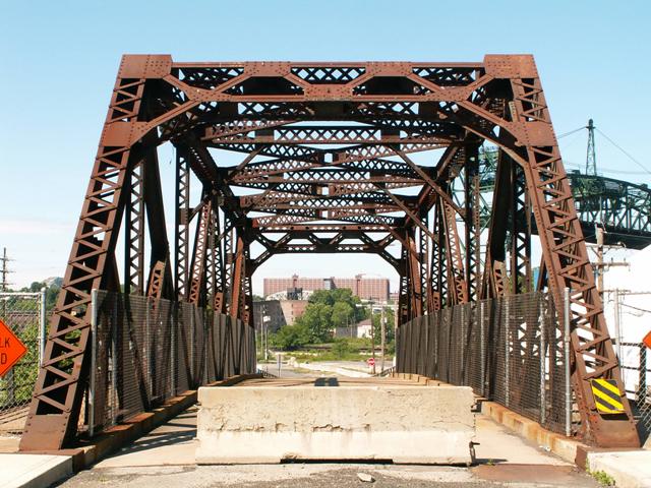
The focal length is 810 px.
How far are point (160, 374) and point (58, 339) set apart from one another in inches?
196

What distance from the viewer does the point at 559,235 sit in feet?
43.0

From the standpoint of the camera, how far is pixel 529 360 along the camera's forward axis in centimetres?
1323

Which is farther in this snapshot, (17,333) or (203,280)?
(203,280)

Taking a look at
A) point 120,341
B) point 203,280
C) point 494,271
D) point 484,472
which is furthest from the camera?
point 203,280

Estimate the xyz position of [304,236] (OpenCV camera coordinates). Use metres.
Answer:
(-0.98, -0.36, 38.03)

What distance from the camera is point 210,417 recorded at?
35.0 ft

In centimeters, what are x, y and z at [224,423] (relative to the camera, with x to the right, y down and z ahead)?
(-133, 236, 1066)

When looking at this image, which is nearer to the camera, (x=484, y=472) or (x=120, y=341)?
(x=484, y=472)

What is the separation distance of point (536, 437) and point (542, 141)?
498 centimetres

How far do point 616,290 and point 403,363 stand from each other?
81.0 ft

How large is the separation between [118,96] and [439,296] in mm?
15945

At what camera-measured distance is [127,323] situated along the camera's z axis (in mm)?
13484

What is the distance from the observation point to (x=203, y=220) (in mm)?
24719

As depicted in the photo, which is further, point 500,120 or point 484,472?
point 500,120

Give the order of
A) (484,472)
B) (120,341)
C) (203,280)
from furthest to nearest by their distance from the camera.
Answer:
(203,280) > (120,341) > (484,472)

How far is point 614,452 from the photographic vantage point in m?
10.0

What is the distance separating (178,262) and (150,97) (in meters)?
6.17

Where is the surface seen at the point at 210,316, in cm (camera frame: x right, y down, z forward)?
(-334, 210, 2345)

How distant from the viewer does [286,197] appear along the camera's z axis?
30.2m

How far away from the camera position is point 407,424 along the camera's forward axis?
10.5 meters

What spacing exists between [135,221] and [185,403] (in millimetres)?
4414

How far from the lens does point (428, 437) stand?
1051cm
